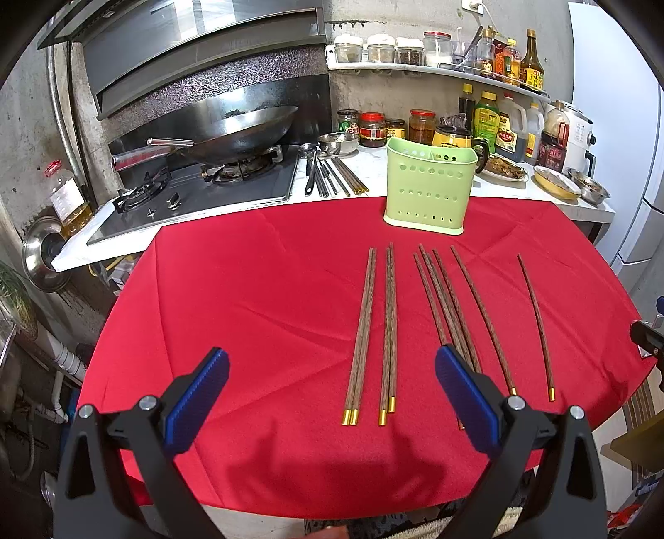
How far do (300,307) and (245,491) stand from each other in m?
0.221

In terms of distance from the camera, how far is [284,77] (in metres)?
0.615

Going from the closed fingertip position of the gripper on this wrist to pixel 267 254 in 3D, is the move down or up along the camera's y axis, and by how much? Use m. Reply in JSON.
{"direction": "up", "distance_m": 0.074}

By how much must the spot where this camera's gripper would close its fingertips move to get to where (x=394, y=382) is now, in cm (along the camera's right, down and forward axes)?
(6.2, 6.6, 10.0)

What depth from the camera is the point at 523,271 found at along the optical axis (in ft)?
1.056

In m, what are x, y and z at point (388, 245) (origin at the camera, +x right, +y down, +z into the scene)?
(0.087, -0.052, 0.380)

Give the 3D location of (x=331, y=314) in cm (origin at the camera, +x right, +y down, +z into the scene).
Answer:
(0.0, 4.1, 30.0)

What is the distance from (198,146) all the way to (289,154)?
12.58 inches

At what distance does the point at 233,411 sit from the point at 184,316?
160 mm

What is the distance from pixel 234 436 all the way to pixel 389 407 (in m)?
0.154

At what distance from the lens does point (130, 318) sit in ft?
1.028

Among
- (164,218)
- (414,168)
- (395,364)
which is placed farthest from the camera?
(164,218)

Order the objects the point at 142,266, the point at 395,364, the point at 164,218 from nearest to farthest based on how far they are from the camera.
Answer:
the point at 395,364
the point at 142,266
the point at 164,218

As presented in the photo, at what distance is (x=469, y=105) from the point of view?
2.059ft

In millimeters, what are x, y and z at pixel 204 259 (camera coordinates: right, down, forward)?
(-214, -34, 395)

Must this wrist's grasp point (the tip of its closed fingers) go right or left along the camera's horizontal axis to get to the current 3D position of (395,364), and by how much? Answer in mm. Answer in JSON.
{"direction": "right", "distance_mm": 65}

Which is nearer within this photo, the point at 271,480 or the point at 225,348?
the point at 271,480

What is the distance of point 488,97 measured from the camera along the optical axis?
583 mm

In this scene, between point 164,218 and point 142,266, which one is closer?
point 142,266

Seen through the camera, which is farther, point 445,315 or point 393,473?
point 445,315

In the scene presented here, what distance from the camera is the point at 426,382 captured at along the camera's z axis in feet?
0.752

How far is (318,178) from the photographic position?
578 millimetres

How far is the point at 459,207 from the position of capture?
0.357m

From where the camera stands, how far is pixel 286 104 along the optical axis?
0.685m

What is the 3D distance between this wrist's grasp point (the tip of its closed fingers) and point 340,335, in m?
0.152

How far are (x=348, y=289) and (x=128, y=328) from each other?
0.344 m

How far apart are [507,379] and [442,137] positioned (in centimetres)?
48.5
